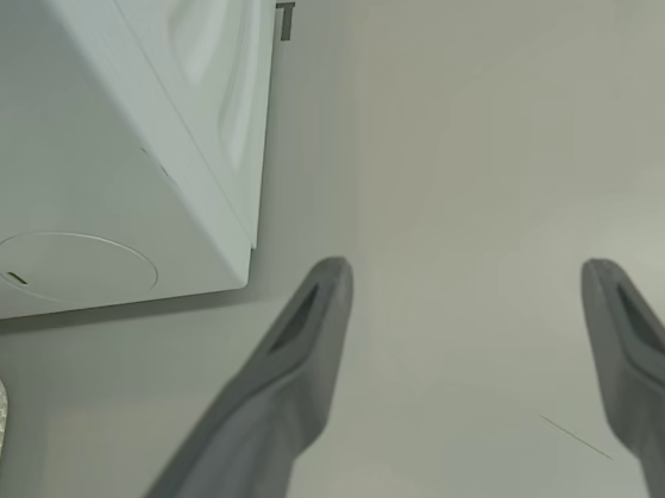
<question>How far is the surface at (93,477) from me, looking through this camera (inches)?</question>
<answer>18.0 inches</answer>
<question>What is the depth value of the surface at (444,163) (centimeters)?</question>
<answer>54.7 centimeters</answer>
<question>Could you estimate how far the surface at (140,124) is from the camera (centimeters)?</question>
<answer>34.0 centimeters</answer>
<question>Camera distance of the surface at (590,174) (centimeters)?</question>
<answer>50.8 centimeters</answer>
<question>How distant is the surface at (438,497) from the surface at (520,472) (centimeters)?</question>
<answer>5.9 centimeters</answer>
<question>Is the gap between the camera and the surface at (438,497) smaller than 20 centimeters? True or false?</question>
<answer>false</answer>
